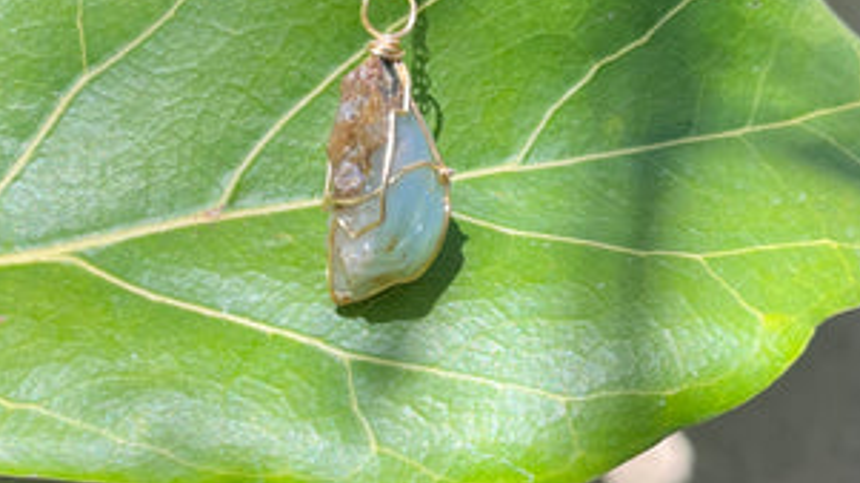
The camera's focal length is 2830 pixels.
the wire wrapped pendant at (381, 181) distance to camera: 24 centimetres
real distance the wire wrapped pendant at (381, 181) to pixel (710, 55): 3 centimetres
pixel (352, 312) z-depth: 25 centimetres
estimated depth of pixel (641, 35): 25 centimetres
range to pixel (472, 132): 25 centimetres
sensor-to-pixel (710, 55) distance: 25 centimetres
